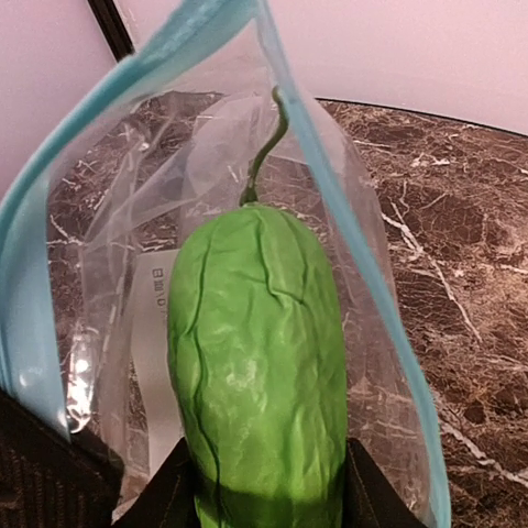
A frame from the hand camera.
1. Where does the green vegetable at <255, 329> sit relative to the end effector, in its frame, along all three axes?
left: 0.3 cm, up: 4.6 cm, back: 0.4 cm
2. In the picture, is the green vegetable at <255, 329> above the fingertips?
yes
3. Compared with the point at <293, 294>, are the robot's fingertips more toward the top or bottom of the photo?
bottom
